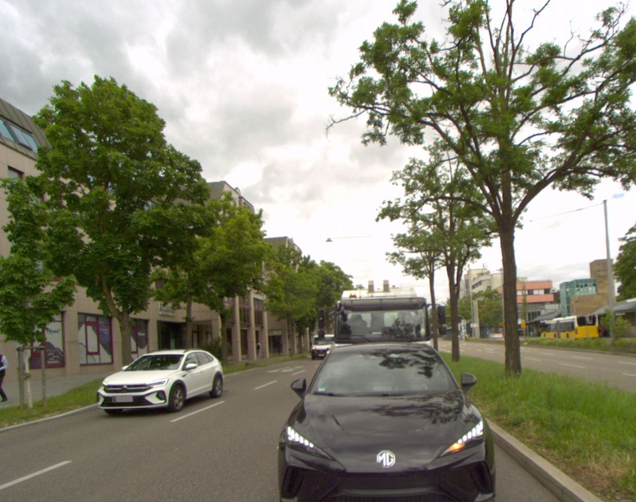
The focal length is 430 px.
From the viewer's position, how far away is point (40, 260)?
12589 millimetres

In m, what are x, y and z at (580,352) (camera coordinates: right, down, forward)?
(19.55, 7.29, 28.71)

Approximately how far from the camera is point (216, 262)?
909 inches

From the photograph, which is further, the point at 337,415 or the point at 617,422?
the point at 617,422

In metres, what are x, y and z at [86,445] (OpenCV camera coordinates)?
(-4.10, 3.49, 7.65)

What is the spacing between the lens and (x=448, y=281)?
798 inches

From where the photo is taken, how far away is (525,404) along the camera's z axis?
740 cm

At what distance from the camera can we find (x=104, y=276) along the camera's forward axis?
54.7ft

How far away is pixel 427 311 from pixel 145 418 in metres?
7.17

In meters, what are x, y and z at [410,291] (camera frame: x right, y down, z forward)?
(2.60, 1.13, 11.69)

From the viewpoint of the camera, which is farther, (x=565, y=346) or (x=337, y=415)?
(x=565, y=346)

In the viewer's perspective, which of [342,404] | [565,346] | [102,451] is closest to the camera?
[342,404]

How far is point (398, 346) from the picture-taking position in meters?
8.86

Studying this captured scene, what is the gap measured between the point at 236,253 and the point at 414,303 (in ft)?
57.5

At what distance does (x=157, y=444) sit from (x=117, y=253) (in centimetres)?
1052

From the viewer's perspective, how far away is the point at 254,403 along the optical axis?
11.9 m

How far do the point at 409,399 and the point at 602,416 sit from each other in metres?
3.56

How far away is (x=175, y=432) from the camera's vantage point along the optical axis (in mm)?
8386

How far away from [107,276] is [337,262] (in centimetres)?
5849

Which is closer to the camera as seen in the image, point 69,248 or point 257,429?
point 257,429

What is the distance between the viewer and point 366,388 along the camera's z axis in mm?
5218

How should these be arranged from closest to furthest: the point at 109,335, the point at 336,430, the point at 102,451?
the point at 336,430 < the point at 102,451 < the point at 109,335

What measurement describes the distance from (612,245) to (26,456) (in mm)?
34819
